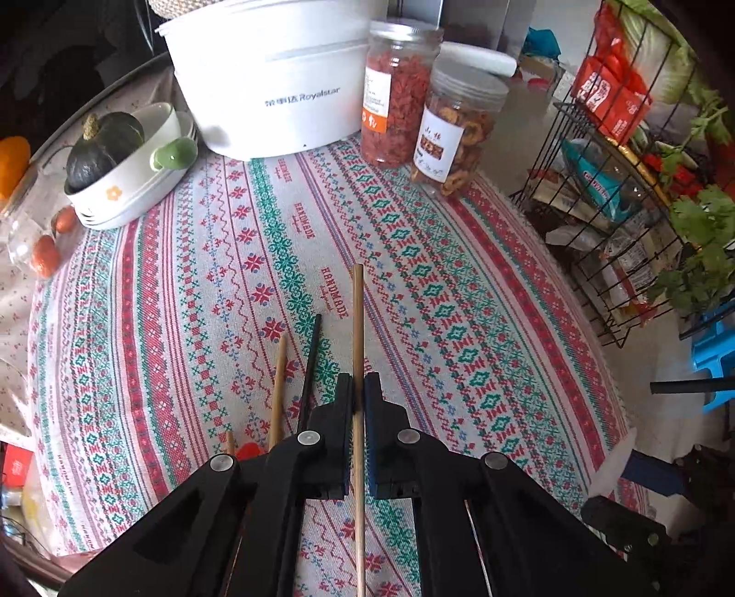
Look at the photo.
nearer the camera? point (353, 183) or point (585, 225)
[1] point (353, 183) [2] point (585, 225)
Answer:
[1]
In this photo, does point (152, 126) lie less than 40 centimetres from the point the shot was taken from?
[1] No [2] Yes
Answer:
[2]
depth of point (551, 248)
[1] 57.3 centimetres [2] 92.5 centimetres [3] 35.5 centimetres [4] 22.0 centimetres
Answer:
[3]
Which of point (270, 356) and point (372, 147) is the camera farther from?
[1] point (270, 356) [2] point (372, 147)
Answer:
[2]
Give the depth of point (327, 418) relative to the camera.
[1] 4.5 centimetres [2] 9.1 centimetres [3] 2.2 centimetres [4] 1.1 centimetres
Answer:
[2]
